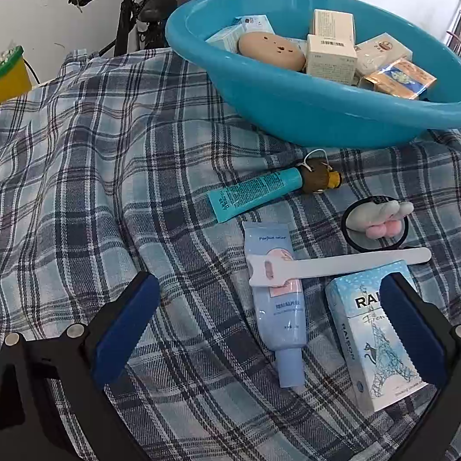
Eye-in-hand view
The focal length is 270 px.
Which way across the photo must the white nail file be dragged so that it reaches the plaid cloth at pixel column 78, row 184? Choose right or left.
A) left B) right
A) left

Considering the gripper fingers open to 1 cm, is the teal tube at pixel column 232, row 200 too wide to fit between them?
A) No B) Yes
B) Yes

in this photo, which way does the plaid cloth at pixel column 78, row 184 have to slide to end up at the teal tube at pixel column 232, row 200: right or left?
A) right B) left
A) right

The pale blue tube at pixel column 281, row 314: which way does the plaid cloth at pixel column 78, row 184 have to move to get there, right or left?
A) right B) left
A) right

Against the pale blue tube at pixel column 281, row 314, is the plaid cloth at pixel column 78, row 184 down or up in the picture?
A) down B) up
B) up

